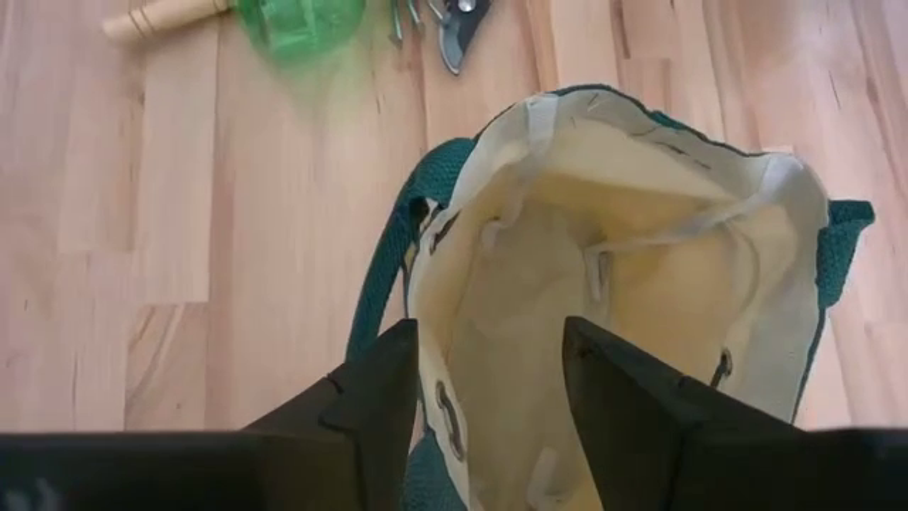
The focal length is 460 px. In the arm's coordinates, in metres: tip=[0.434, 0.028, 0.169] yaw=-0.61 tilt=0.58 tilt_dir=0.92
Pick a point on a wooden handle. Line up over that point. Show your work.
Wooden handle: at (131, 22)
Going straight down, the gripper lands at: (462, 351)
Error right in the picture ≈ -0.209 m
Error up in the picture ≈ 0.204 m
Picture right, in the arm's axes = (cos(yaw), sin(yaw)) = (cos(-0.61), sin(-0.61)) = (0.820, -0.573)
Picture up, in the arm's axes = (-sin(yaw), cos(yaw)) = (0.573, 0.820)
Move = error right * picture right + error up * picture up = -0.209 * (0.820, -0.573) + 0.204 * (0.573, 0.820) = (-0.054, 0.287) m
Target = tip + move = (0.434, 0.028) + (-0.054, 0.287) = (0.380, 0.315) m
Length of the move = sqrt((-0.054)^2 + 0.287^2) = 0.292 m
Lined up before moving (within 0.02 m)? 0.292 >= 0.02, so no
